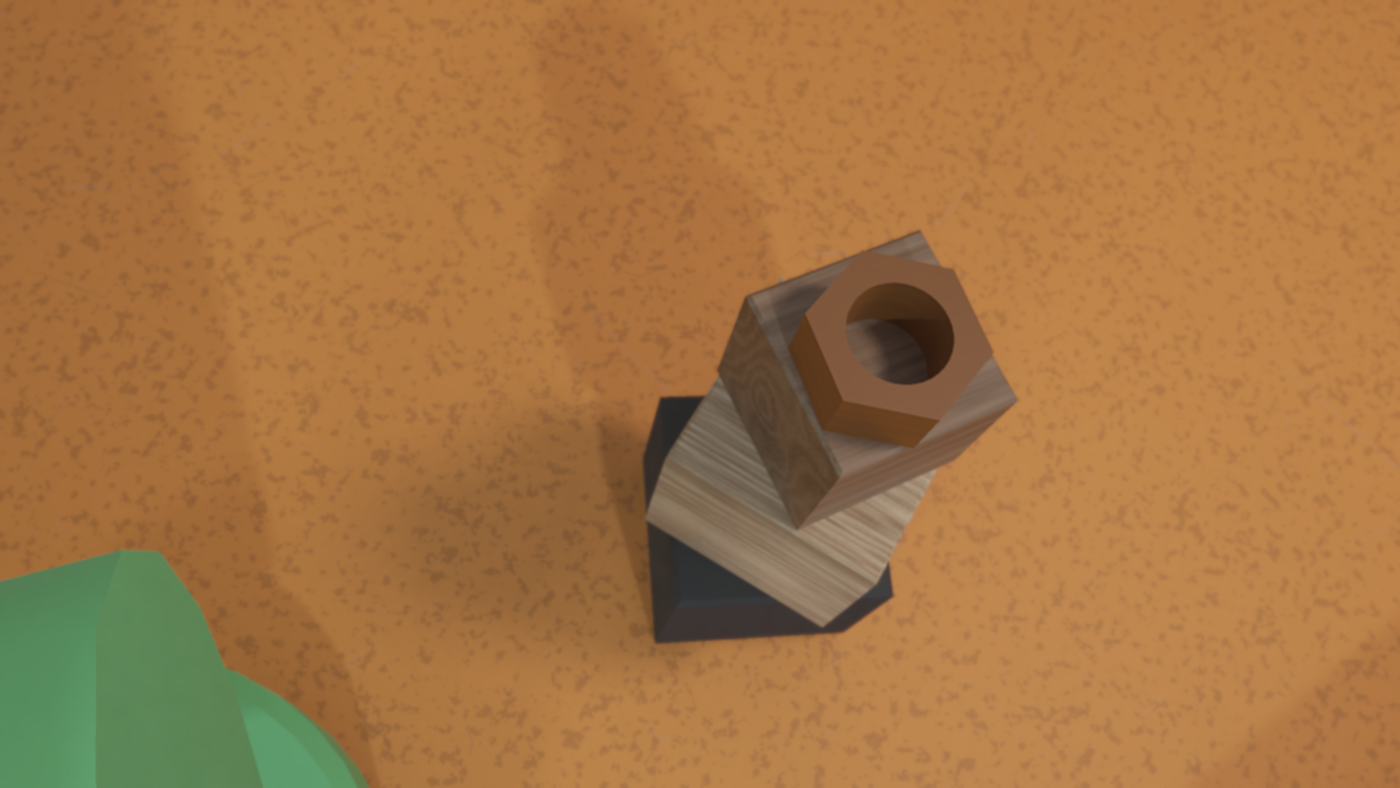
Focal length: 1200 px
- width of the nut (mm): 31
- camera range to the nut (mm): 192
